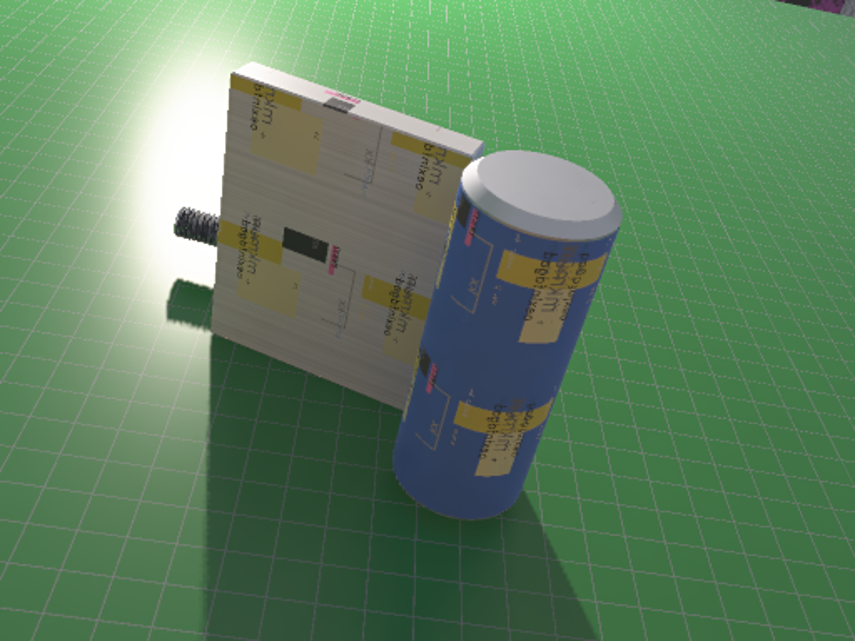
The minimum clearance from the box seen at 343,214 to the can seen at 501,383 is 0.012m.
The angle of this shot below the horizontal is 35 deg.
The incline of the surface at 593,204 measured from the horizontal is 0 deg.
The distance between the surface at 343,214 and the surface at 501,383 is 0.097m.
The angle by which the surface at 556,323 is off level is 90 deg.
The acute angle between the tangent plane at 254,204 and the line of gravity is 0 deg.
